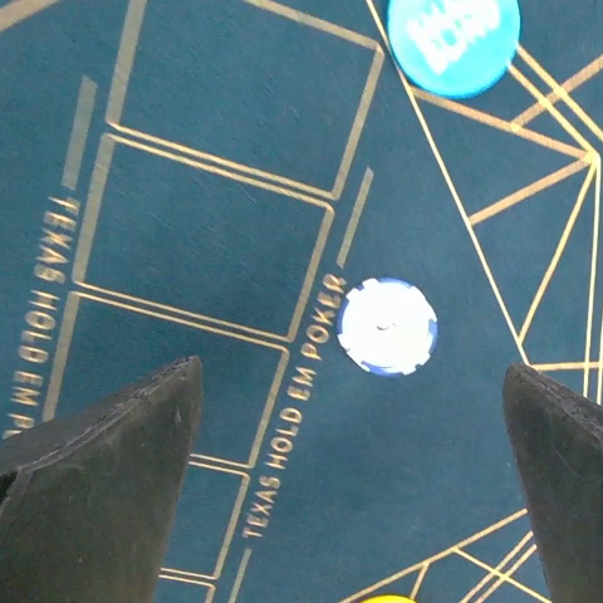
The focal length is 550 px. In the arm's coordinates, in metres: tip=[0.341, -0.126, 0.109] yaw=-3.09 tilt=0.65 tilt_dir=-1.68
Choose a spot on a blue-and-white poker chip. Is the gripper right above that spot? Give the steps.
Blue-and-white poker chip: pixel (388, 320)
Going straight down, the gripper lands at: (328, 302)
Gap right in the image ≈ 0.026 m
Gap up in the image ≈ -0.008 m
Image right, in the arm's axes = (cos(yaw), sin(yaw)) = (cos(-3.09), sin(-3.09)) = (-0.999, -0.052)
Image up, in the arm's axes = (-sin(yaw), cos(yaw)) = (0.052, -0.999)
Move = gap right × image right + gap up × image up = 0.026 × (-0.999, -0.052) + (-0.008) × (0.052, -0.999) = (-0.026, 0.007) m
Goal = tip + move = (0.341, -0.126) + (-0.026, 0.007) = (0.315, -0.119) m
Length of the move = √((-0.026)² + 0.007²) = 0.027 m
Lined up (within 0.02 m)? 0.027 ≥ 0.02, so no
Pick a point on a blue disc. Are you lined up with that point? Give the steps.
Blue disc: pixel (455, 37)
Going straight down, the gripper lands at: (328, 302)
Gap right in the image ≈ 0.048 m
Gap up in the image ≈ 0.103 m
Image right, in the arm's axes = (cos(yaw), sin(yaw)) = (cos(-3.09), sin(-3.09)) = (-0.999, -0.052)
Image up, in the arm's axes = (-sin(yaw), cos(yaw)) = (0.052, -0.999)
Move = gap right × image right + gap up × image up = 0.048 × (-0.999, -0.052) + 0.103 × (0.052, -0.999) = (-0.043, -0.105) m
Goal = tip + move = (0.341, -0.126) + (-0.043, -0.105) = (0.298, -0.231) m
Length of the move = √((-0.043)² + (-0.105)²) = 0.113 m
Lined up (within 0.02 m)? 0.113 ≥ 0.02, so no
